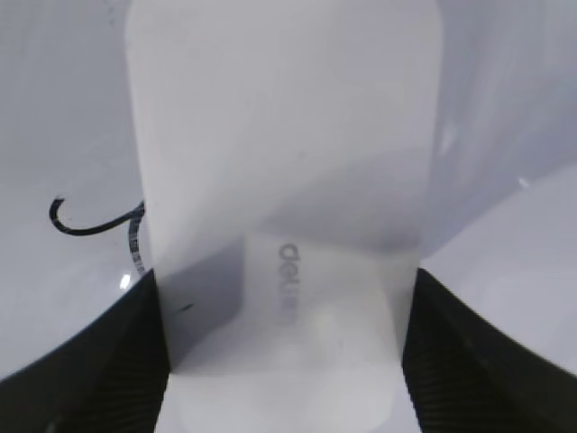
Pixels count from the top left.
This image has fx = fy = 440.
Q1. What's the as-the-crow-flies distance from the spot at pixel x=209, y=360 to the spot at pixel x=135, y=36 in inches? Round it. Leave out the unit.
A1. 3

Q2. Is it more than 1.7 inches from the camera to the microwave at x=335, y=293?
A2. not in the image

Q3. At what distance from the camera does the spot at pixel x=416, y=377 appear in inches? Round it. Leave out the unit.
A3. 4

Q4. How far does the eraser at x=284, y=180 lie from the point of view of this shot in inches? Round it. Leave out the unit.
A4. 4

